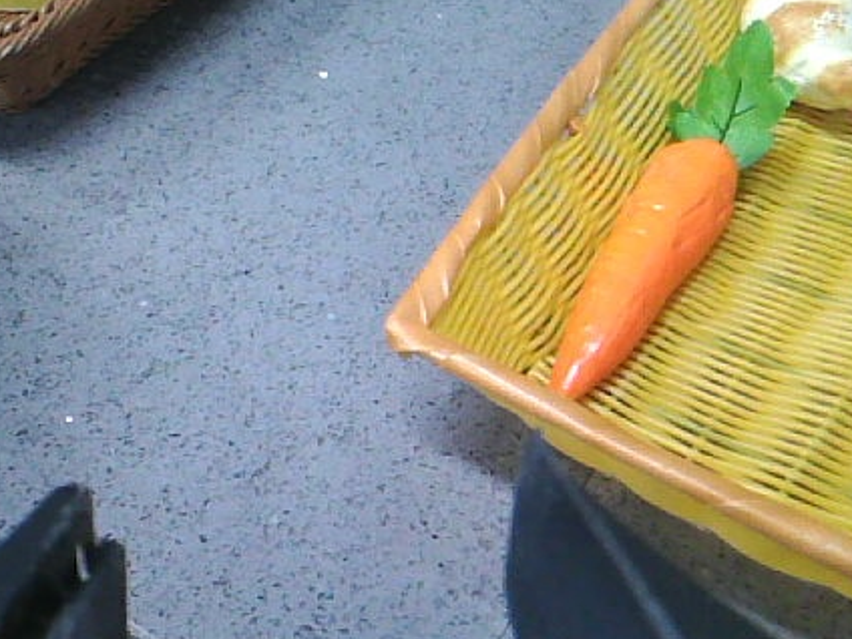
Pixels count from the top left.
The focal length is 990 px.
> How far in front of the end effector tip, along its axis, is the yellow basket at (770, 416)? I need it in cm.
22.4
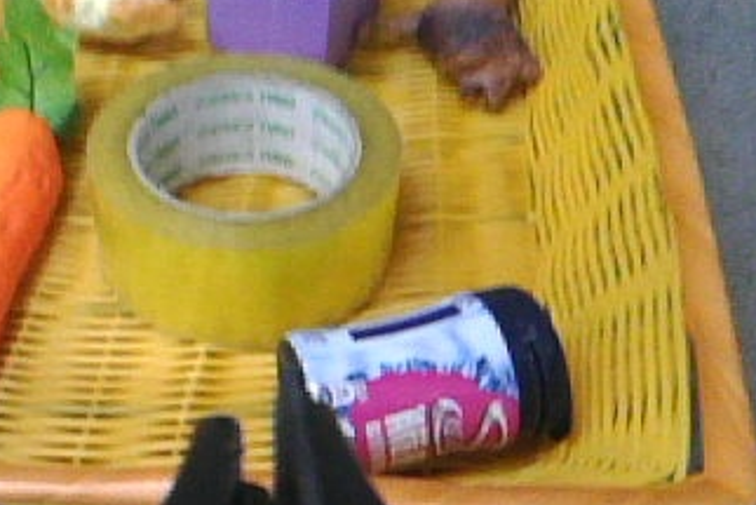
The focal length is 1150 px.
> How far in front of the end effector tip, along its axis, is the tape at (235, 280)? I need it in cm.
24.0
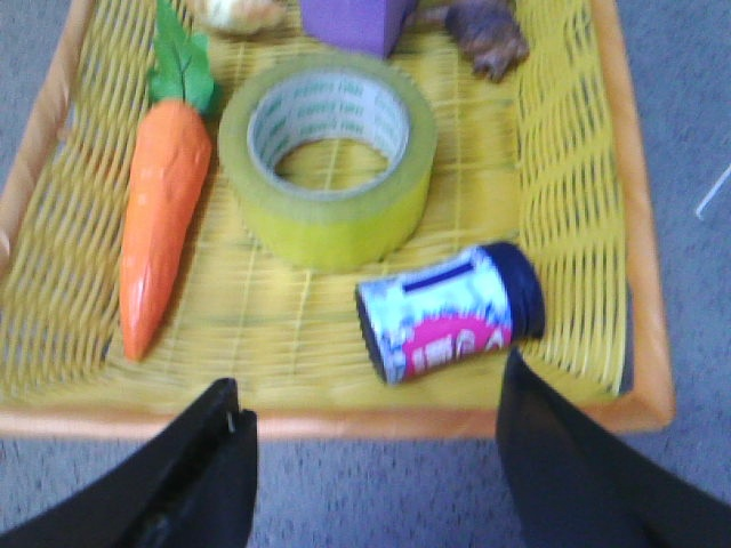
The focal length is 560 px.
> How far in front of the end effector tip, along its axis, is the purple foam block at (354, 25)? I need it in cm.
27.6
